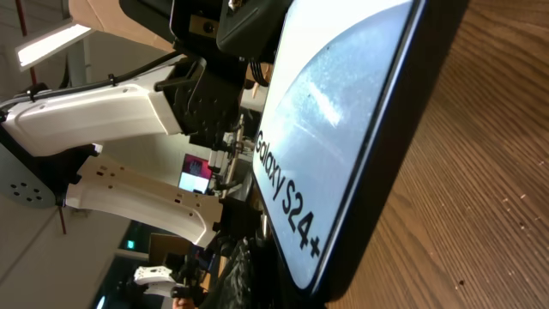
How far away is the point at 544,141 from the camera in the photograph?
0.17 metres

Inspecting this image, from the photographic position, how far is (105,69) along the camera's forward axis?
4381mm

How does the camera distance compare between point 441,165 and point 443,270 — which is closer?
point 443,270

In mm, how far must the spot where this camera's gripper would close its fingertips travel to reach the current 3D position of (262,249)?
13

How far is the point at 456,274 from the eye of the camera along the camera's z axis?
20.7 centimetres

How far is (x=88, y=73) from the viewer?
4.36 m

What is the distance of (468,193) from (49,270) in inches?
221.20

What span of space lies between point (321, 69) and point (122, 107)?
10.16 inches

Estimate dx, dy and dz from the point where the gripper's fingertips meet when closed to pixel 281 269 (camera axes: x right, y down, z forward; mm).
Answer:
(3, -6, -25)

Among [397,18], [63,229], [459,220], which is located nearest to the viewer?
[397,18]

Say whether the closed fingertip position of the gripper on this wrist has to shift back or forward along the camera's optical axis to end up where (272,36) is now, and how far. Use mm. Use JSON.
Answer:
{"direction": "forward", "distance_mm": 25}

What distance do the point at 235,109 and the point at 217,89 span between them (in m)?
0.02

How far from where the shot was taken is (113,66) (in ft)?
14.37

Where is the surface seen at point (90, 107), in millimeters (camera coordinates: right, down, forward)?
(-177, -45, 270)

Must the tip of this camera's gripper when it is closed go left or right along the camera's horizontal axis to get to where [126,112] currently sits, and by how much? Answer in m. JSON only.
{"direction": "left", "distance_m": 0.142}

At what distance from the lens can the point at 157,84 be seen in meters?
0.26

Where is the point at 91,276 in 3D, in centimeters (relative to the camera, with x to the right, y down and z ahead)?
(-290.6, 198.7, 443.4)

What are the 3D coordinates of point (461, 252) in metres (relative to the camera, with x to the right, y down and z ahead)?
(0.143, 0.075, 0.208)

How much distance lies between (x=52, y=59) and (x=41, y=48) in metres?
0.87

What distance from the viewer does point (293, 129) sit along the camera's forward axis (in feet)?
0.24

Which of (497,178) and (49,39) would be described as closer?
(497,178)

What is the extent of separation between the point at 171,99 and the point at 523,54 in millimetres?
282

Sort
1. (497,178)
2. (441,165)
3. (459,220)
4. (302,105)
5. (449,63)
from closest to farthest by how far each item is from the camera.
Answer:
(302,105) < (497,178) < (459,220) < (441,165) < (449,63)

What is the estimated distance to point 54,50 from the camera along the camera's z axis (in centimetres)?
315.2

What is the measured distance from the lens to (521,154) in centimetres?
18.5

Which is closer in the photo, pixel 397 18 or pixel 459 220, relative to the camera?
pixel 397 18

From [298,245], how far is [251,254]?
0.02 meters
